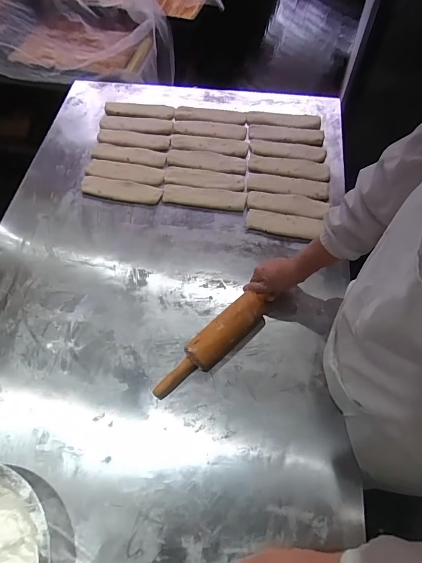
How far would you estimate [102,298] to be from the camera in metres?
0.746

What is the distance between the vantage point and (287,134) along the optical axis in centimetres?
95.3

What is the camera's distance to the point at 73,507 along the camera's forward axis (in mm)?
561

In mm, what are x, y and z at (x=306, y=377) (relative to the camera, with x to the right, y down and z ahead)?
(175, 176, 652)

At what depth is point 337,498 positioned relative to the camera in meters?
0.559

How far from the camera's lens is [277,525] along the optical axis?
1.786ft

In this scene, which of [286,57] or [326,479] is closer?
[326,479]

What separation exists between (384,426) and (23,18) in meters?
1.572

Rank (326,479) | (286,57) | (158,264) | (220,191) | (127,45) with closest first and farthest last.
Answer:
(326,479) → (158,264) → (220,191) → (127,45) → (286,57)

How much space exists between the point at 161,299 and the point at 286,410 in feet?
1.057

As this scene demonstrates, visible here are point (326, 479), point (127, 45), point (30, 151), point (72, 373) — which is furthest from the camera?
point (30, 151)

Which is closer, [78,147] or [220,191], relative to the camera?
[220,191]

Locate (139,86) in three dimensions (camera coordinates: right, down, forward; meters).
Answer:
(-0.217, -0.588, 1.069)

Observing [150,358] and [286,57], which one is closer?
[150,358]

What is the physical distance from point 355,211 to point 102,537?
2.026 ft

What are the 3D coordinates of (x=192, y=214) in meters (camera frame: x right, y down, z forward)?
(-0.044, -0.159, 0.842)

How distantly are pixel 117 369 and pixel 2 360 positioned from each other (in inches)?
8.63

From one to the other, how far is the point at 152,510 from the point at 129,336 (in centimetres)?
29.9

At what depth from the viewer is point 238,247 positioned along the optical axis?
2.601 feet

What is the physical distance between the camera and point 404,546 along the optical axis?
405 mm

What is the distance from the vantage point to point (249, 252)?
2.589 feet

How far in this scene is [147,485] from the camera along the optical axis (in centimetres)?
57.2

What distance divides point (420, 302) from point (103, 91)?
1.130 metres
